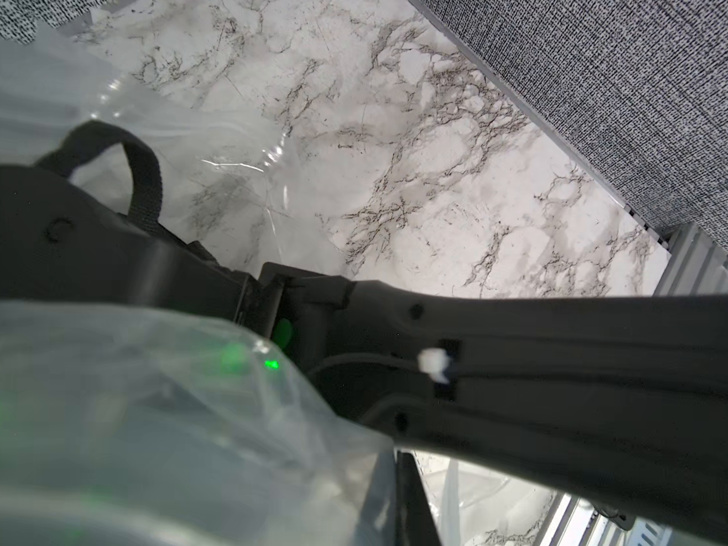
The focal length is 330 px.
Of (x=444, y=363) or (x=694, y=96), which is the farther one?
(x=694, y=96)

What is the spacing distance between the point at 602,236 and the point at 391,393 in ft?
1.546

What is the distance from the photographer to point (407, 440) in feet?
0.255

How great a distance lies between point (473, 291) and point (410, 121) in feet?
0.707

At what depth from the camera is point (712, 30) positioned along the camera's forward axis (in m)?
0.322

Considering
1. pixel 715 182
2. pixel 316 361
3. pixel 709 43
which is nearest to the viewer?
pixel 316 361

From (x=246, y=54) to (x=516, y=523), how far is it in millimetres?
567

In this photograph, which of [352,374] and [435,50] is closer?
[352,374]

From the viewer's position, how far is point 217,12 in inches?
15.90

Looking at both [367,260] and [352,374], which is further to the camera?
[367,260]

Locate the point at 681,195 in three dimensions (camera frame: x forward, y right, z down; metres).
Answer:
(0.440, 0.458, -0.105)

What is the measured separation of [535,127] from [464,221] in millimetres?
183

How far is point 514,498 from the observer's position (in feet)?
1.080

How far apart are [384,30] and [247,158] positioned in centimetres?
24.9

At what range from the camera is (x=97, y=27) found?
14.77 inches

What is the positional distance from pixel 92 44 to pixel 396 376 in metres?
0.473

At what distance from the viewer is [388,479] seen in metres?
0.081

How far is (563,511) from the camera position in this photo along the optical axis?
33.2 centimetres

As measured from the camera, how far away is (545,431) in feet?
0.196

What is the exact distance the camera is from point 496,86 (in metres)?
0.455

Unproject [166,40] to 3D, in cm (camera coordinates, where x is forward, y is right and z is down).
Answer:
(38.5, -21.4, -23.7)

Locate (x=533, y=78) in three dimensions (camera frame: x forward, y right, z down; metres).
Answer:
(0.482, 0.257, -0.274)

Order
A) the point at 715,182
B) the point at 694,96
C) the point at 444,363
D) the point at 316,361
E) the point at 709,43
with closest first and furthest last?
the point at 444,363
the point at 316,361
the point at 709,43
the point at 694,96
the point at 715,182
